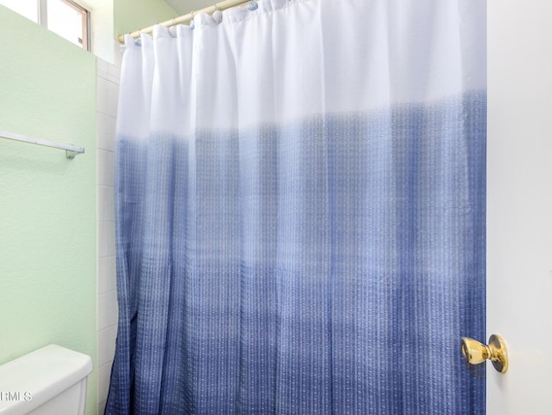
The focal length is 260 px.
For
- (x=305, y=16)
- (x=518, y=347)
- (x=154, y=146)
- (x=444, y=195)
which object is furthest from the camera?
(x=154, y=146)

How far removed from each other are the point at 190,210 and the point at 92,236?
0.44 meters

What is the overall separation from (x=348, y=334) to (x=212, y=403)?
1.97 feet

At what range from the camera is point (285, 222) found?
3.00 feet

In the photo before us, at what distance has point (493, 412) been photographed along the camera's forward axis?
0.54 metres

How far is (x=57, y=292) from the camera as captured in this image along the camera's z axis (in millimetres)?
956

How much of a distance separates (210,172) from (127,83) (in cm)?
58

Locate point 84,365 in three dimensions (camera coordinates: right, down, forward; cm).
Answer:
(-61, 50, 82)

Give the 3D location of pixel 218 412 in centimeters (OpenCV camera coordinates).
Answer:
(-22, 78, 100)

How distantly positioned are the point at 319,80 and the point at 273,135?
0.24m

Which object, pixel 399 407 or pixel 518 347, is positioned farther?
pixel 399 407

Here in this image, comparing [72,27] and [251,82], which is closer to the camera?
[251,82]

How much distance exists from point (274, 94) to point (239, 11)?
355 mm

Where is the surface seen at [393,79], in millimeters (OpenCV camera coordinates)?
(355, -388, 793)

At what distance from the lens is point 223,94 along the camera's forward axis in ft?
3.31

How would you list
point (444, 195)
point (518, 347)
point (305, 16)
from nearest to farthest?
point (518, 347) < point (444, 195) < point (305, 16)

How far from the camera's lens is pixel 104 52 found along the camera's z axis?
1199 mm

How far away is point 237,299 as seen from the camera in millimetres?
1014

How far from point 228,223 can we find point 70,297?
673 mm

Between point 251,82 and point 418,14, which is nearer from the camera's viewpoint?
point 418,14

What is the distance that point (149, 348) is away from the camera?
1075 mm

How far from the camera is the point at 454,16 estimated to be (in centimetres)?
73

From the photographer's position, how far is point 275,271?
3.15ft
